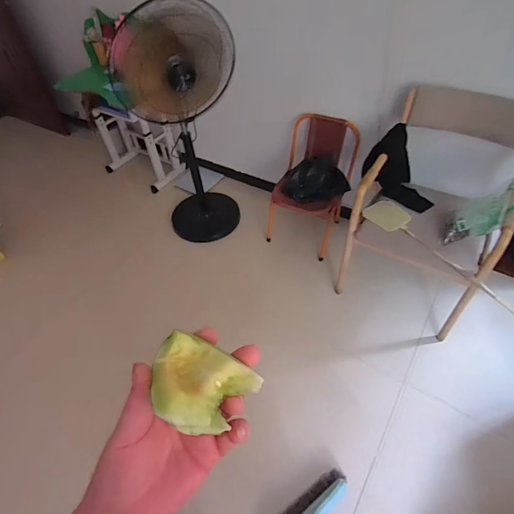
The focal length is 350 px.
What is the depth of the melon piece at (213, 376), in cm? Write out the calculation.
Endpoints: (170, 333), (258, 392)
Physical size ≈ 7.1 cm
Size in pixels = √((258 - 170)² + (392 - 333)²) = 106 px
Depth = focal length × physical size / size in pixels = 350 × 7.1 / 106 = 23.4 cm
